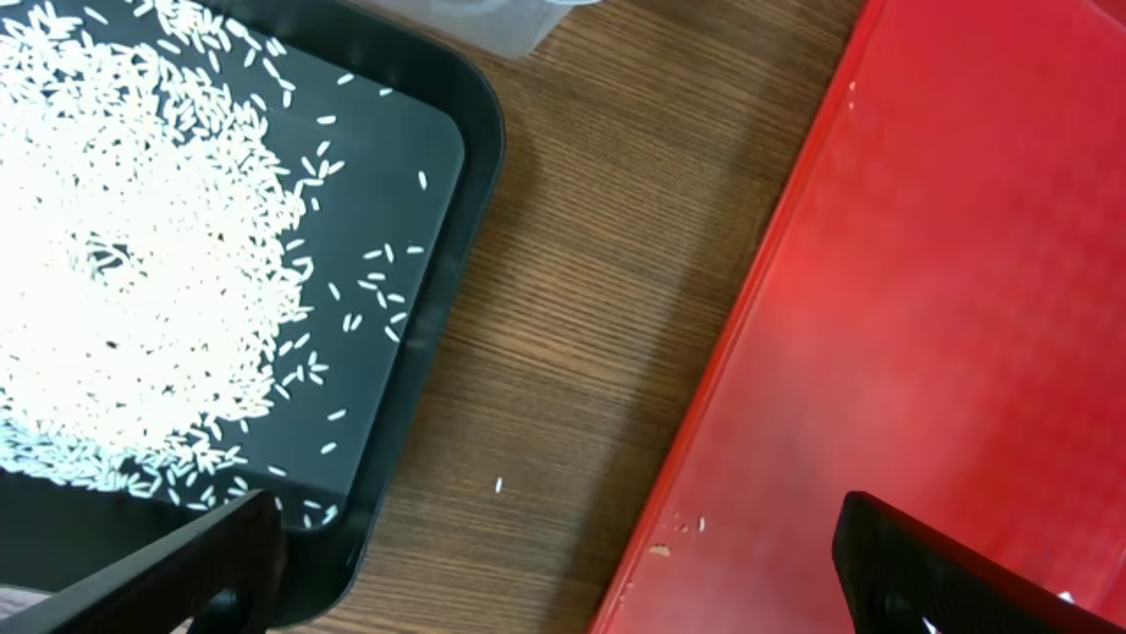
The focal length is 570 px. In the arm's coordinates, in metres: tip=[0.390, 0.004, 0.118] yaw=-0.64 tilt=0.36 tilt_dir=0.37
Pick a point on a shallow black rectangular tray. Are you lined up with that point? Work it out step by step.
Shallow black rectangular tray: pixel (73, 529)
Spot straight below the gripper: (497, 356)
Offset right in the picture: about -0.142 m
Offset up in the picture: about -0.051 m
Picture right, in the arm's axes = (cos(yaw), sin(yaw)) = (cos(-0.64), sin(-0.64)) = (0.802, -0.597)
Picture up, in the arm's axes = (-sin(yaw), cos(yaw)) = (0.597, 0.802)
Move = offset right * picture right + offset up * picture up = -0.142 * (0.802, -0.597) + (-0.051) * (0.597, 0.802) = (-0.144, 0.044) m
New position = tip + move = (0.390, 0.004) + (-0.144, 0.044) = (0.246, 0.048) m
Distance to move = sqrt((-0.144)^2 + 0.044^2) = 0.151 m
Lined up (within 0.02 m)? 0.151 >= 0.02, so no
